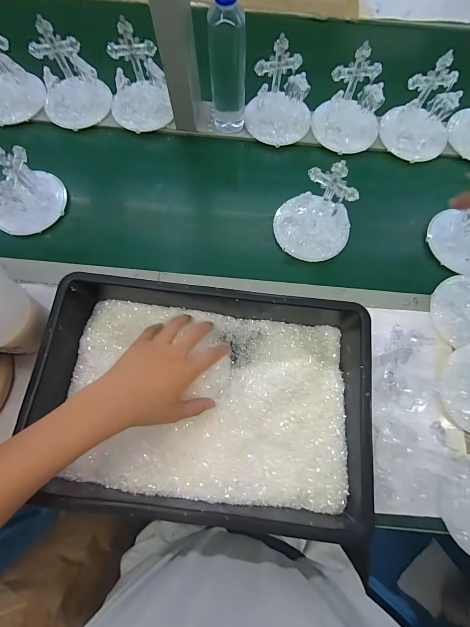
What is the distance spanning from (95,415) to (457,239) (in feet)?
2.01

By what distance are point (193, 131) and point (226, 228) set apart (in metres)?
0.33

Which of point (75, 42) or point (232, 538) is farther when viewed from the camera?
point (75, 42)

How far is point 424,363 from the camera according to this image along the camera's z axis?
455 millimetres

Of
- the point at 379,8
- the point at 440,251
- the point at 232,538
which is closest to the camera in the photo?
the point at 232,538

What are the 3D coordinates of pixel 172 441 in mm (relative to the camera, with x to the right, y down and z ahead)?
(-80, 164, 396)

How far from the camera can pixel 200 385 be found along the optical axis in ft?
1.32

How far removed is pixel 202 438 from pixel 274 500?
114mm

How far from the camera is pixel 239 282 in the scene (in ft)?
1.67

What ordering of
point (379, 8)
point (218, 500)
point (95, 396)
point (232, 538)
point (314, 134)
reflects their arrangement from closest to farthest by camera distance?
point (95, 396), point (218, 500), point (232, 538), point (314, 134), point (379, 8)

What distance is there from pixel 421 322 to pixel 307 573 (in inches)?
14.97

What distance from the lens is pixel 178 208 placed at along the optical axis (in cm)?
82.7

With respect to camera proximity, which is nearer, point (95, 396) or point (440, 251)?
point (95, 396)

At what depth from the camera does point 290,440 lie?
408 millimetres

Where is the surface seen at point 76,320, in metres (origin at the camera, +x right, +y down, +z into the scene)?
(-0.221, 0.010, 0.432)

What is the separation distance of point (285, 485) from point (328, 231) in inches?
15.61

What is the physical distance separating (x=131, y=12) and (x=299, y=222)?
43.7 centimetres

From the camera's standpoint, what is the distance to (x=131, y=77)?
23.24 inches

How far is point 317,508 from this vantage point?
37.0cm

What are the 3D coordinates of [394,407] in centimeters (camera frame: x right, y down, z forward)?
(23.3, 13.7, 44.4)

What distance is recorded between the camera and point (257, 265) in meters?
0.97

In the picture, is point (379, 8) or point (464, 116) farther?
point (379, 8)

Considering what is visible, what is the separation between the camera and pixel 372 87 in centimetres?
53.9
